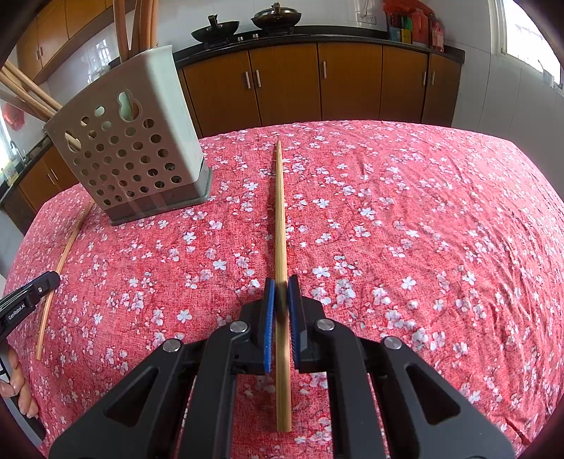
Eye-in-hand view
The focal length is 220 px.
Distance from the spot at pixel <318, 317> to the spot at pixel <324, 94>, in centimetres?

Somewhere around 135.2 centimetres.

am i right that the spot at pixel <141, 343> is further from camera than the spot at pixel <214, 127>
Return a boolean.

false

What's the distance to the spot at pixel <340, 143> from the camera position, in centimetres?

It's 23.8 centimetres away.

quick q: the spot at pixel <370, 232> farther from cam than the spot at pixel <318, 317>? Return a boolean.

true

